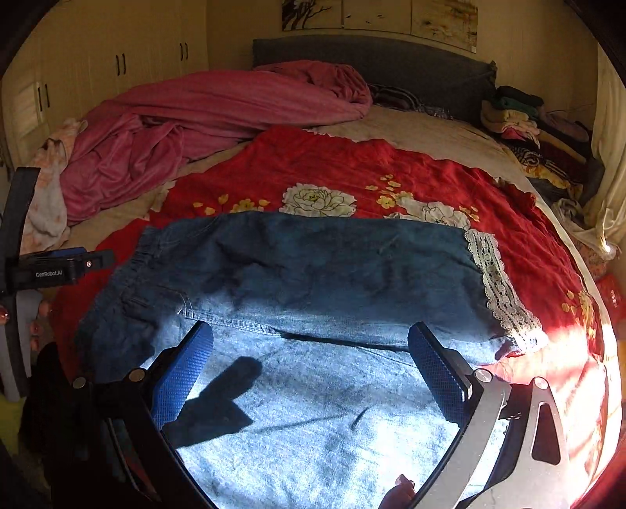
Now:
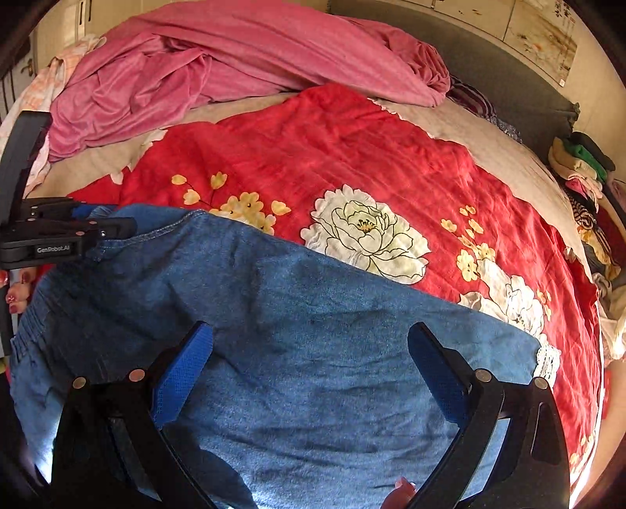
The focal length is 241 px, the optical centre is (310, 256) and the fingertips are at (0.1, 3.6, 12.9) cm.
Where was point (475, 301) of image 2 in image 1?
[395, 216]
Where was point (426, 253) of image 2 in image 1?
[354, 201]
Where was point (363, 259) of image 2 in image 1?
[316, 212]
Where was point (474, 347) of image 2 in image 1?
[397, 232]
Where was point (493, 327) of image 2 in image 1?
[411, 224]
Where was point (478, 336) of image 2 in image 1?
[398, 226]
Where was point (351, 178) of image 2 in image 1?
[301, 180]
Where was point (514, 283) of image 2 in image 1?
[431, 205]
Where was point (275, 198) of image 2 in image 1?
[260, 198]
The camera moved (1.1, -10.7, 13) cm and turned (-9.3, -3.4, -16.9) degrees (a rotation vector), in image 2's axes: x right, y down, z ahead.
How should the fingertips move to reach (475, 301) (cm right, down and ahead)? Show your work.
Same point in image 1: (395, 216)
Lens distortion: too large to triangulate
Depth by eye ≈ 17.5 cm
Right of the camera ≈ 14.7 cm
Down from the camera ≈ 4.0 cm
From the fingertips = (right, down, depth) − fingertips = (14.7, 4.0, 17.5) − (0.1, 3.6, 12.9) = (14.6, 0.4, 4.6) cm
Is that point where the fingertips would close? no
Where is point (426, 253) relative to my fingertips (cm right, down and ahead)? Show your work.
Same point in image 1: (354, 201)
Lens distortion: small
Corrected for the turn = (354, 201) rotated by (9.3, 3.4, 16.9) degrees = (392, 176)
Parallax in y = 176 − 253 = -77 px
Pixels from centre = 176 − 256 = -80 px
Depth = (focal length × move down − pixels from centre × move ahead) / parallax = (241 × (-10.7) − (-80) × 13) / (-77) = (-2578.7 − (-1040)) / (-77) = -1538.7 / (-77) = 20.0 cm
Right of the camera ≈ 10.5 cm
Down from the camera ≈ -0.3 cm
From the fingertips = (right, down, depth) − fingertips = (10.5, -0.3, 20.0) − (0.1, 3.6, 12.9) = (10.4, -3.9, 7.1) cm
Is that point where the fingertips would close? no
